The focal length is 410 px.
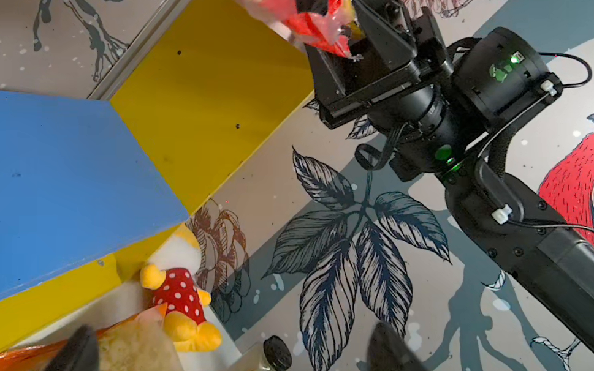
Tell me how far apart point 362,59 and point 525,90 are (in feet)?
0.44

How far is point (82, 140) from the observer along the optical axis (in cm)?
45.4

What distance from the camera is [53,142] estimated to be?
41.1 cm

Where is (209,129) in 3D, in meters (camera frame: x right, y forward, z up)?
(-0.118, 0.533, 0.070)

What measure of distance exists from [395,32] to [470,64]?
101mm

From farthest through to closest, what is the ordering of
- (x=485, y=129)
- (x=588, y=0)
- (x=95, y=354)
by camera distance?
1. (x=588, y=0)
2. (x=485, y=129)
3. (x=95, y=354)

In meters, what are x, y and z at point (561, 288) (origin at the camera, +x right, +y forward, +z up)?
(0.189, 0.358, -0.065)

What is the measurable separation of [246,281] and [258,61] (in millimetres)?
420

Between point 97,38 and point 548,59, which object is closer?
point 548,59

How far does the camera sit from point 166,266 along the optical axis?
1.953ft

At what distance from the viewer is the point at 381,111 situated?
0.33 metres

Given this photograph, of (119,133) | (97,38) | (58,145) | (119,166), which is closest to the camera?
(58,145)

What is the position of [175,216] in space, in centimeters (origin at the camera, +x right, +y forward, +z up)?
(-15.7, 52.2, -3.5)

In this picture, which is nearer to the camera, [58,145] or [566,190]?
[58,145]

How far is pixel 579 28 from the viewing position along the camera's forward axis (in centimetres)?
61.2

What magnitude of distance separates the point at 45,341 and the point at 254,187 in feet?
1.32

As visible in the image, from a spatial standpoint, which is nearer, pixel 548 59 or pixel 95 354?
pixel 95 354

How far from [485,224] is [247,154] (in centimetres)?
27.5

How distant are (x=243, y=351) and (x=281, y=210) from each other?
0.25 metres

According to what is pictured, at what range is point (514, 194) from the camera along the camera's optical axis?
350 millimetres

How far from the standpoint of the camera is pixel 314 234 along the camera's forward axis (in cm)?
74.4

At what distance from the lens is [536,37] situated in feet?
2.05

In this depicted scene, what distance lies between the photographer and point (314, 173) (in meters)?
0.73
